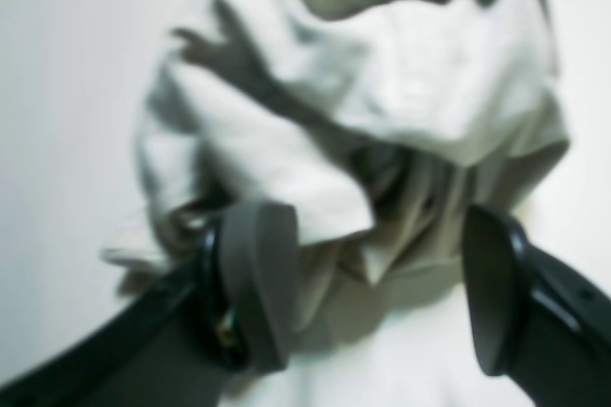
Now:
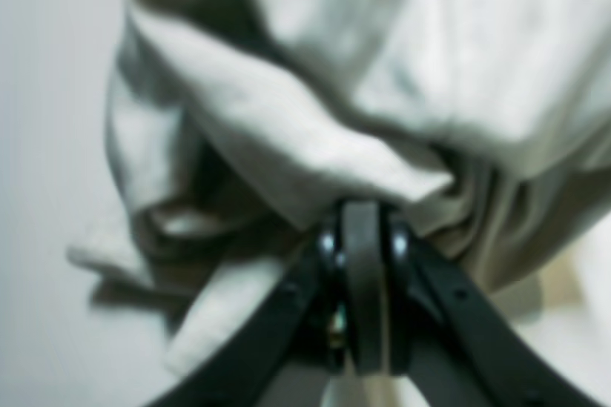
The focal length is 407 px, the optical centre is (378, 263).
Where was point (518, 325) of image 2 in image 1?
hidden
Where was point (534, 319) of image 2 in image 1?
hidden
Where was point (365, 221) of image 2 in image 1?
moved
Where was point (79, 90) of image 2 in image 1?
[99, 114]
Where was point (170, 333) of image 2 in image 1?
hidden
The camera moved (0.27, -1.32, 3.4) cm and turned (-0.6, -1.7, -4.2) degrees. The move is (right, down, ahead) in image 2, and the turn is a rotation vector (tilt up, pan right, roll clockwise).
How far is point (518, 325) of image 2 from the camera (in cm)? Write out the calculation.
Match in image 1: hidden, so can't triangulate
Estimated depth ≈ 13.7 cm
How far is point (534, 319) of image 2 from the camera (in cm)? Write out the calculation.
Match in image 1: hidden, so can't triangulate
Estimated depth ≈ 13.7 cm
